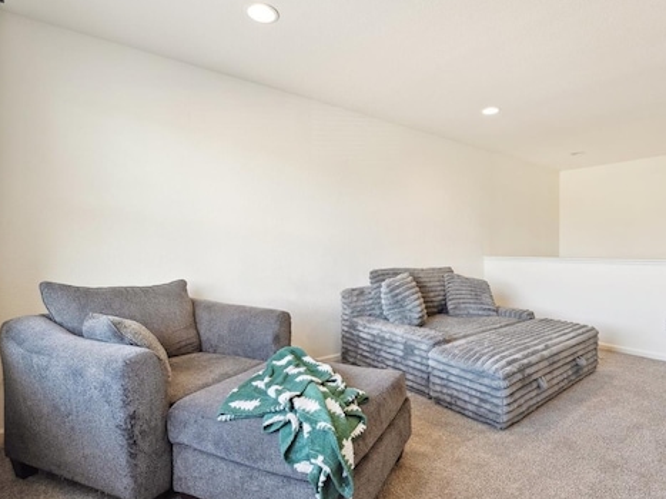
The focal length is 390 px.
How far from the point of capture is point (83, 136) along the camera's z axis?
2.40m

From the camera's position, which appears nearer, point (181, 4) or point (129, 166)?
point (181, 4)

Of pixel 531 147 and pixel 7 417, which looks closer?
pixel 7 417

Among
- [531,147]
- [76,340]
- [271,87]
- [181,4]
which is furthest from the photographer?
[531,147]

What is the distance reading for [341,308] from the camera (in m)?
3.34

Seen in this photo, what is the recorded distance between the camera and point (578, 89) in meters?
2.67

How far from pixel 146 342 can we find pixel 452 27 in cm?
211

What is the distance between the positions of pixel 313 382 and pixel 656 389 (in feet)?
8.66

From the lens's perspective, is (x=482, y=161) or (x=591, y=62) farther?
(x=482, y=161)

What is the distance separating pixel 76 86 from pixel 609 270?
4473 mm

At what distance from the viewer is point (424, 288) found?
3407mm

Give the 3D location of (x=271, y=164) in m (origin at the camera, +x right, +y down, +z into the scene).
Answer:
(-0.44, -0.64, 3.03)

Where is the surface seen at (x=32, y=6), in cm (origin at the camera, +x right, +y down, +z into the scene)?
(-149, -123, 216)

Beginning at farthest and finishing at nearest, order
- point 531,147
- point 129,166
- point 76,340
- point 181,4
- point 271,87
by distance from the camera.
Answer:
point 531,147 > point 271,87 > point 129,166 > point 181,4 > point 76,340

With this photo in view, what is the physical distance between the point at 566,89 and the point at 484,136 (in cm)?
130

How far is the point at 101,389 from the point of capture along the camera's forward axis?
1.45 m

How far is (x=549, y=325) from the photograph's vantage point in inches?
114

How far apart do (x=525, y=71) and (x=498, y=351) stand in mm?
1831

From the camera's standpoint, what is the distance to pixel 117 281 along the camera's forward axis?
246 cm

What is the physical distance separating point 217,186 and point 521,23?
210 cm

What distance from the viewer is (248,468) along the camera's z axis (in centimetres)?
139

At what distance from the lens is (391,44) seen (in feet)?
7.38

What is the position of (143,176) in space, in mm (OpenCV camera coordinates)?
(-1142, -452, 2551)
